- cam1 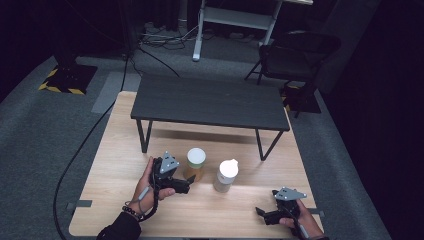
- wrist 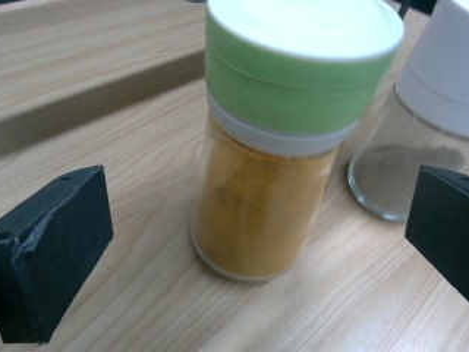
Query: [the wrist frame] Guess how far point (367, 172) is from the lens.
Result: 20.7 cm
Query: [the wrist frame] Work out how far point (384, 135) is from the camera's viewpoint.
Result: 19.0 cm
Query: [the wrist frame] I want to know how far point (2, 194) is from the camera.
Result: 18.2 cm
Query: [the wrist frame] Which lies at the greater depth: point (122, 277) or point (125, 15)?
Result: point (125, 15)
